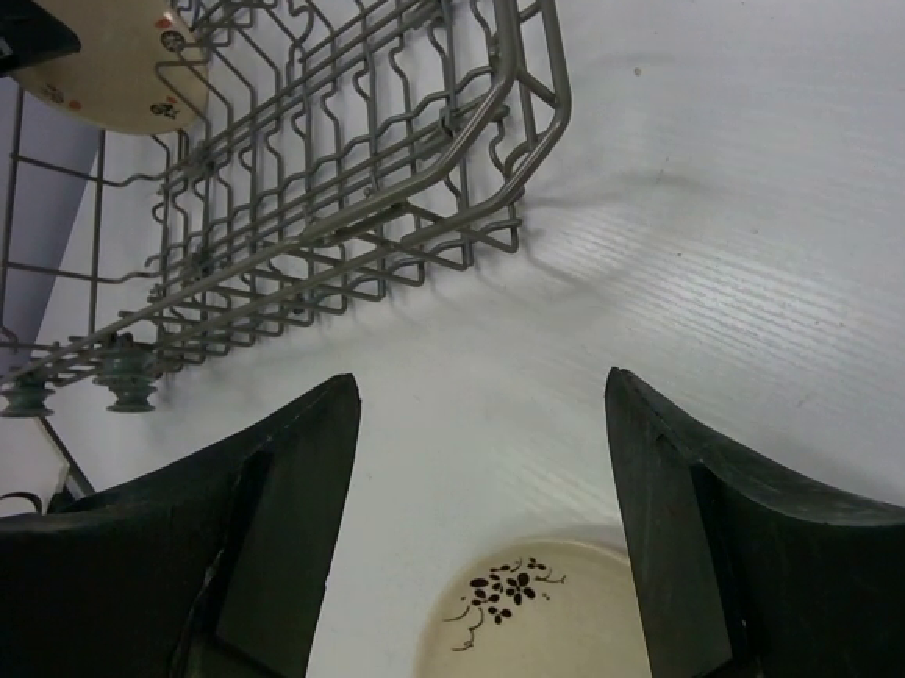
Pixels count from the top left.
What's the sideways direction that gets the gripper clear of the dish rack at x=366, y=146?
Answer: right
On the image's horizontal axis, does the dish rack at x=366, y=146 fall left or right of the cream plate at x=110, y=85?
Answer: right
